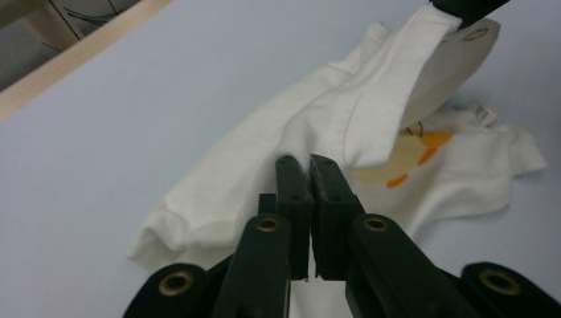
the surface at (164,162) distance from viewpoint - 243 millimetres
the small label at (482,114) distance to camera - 225 millimetres
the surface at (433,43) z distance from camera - 117 millimetres
